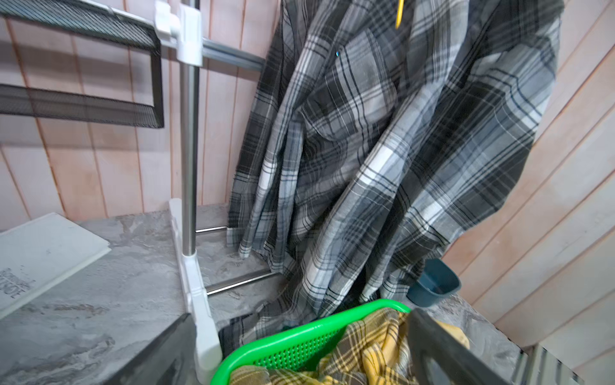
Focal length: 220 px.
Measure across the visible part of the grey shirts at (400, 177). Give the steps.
Real size ≈ 46.5 cm
Opposite edges: (237, 164), (513, 187)
Apparent size = sqrt((513 - 237)^2 + (187 - 164)^2) = 277 px
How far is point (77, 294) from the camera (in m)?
0.355
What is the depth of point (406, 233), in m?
0.347
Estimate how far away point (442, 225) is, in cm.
32.2
